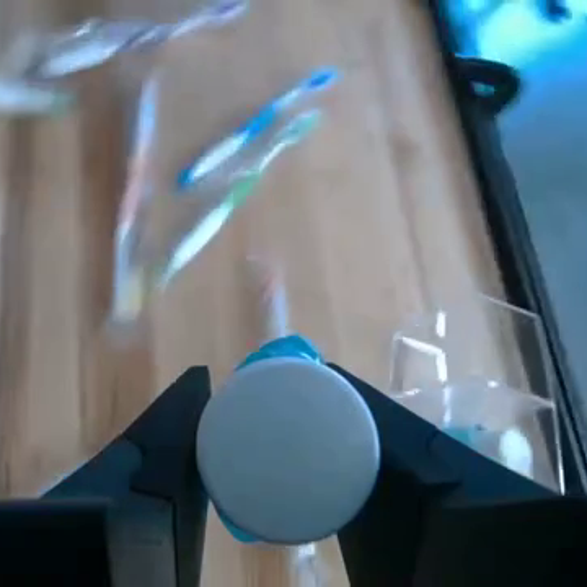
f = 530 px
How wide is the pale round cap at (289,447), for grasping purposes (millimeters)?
approximately 24 millimeters
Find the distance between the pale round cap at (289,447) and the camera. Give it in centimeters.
approximately 6.8 centimeters
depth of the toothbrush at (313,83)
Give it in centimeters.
approximately 45.1 centimeters
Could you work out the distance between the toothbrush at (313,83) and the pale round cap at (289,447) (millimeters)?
approximately 438 millimeters
